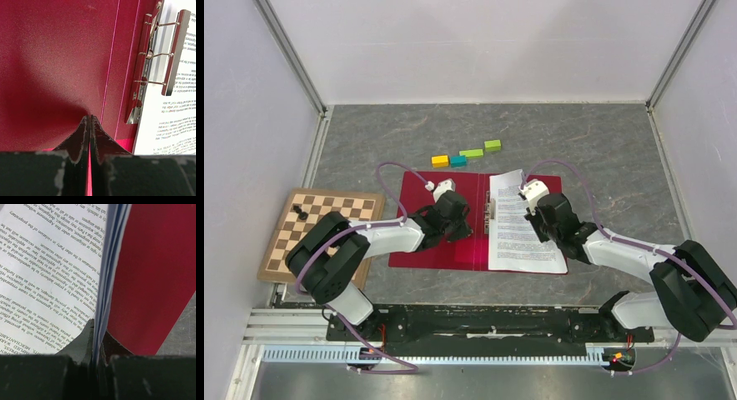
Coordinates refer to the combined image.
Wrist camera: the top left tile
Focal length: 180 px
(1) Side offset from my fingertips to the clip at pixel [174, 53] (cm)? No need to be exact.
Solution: Right by 7 centimetres
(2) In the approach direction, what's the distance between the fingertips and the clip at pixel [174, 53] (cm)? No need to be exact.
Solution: ~4 centimetres
